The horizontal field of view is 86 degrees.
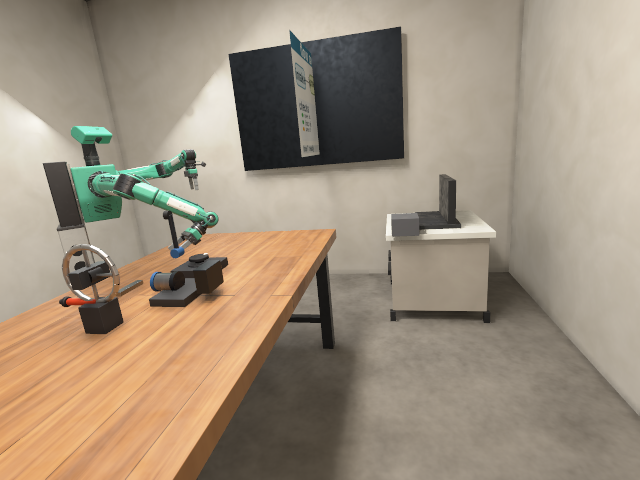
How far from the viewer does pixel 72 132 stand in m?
1.83

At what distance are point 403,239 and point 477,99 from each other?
59.83 inches

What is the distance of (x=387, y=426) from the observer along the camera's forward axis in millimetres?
1596

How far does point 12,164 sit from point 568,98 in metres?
3.91

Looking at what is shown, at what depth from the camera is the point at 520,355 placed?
2.02 m

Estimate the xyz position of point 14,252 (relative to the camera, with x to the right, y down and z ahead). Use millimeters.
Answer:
(-2350, 96, 2638)

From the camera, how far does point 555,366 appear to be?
189.7 centimetres

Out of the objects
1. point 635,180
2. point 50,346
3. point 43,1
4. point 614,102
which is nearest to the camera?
point 50,346

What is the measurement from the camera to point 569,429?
1.49 metres

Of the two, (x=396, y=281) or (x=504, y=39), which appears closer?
(x=396, y=281)

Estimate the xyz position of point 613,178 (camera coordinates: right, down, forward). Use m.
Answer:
(1.417, -0.297, 1.656)

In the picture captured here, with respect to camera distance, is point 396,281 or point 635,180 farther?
point 396,281

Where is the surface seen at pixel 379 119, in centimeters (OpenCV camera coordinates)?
(52.2, -105.8, 301.1)

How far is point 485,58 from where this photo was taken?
281.5 centimetres

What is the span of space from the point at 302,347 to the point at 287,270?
1.01m

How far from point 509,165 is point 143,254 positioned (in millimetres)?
3924

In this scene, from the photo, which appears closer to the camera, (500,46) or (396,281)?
(396,281)

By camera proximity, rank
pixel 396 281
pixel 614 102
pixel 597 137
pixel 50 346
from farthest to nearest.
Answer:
1. pixel 396 281
2. pixel 597 137
3. pixel 614 102
4. pixel 50 346

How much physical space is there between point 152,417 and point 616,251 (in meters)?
2.03

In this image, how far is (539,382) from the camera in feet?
5.87

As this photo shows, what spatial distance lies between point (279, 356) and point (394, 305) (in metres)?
0.90

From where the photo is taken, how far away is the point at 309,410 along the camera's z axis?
5.698ft

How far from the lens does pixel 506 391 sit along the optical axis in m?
1.75
